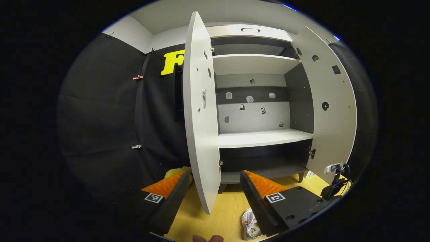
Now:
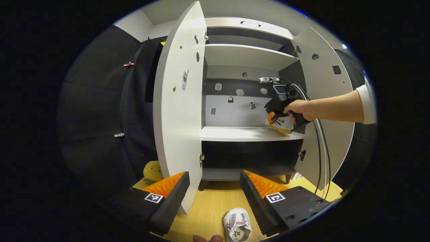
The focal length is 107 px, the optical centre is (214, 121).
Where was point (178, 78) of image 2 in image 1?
[200, 99]
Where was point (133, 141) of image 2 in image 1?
[151, 151]
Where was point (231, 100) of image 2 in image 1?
[243, 107]
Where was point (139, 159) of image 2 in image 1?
[157, 168]
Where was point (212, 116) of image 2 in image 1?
[225, 124]
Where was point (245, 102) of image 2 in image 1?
[255, 107]
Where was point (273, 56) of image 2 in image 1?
[276, 61]
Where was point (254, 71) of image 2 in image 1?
[260, 77]
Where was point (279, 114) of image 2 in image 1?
moved
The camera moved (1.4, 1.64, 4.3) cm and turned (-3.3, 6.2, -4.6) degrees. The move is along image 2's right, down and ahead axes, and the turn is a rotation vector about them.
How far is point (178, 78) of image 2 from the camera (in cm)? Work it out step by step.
Same point in image 1: (200, 99)
Lens distortion: too large to triangulate
Estimated depth: about 17.2 cm
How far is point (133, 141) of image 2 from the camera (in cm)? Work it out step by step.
Same point in image 1: (151, 151)
Lens distortion: too large to triangulate
Estimated depth: about 71.8 cm
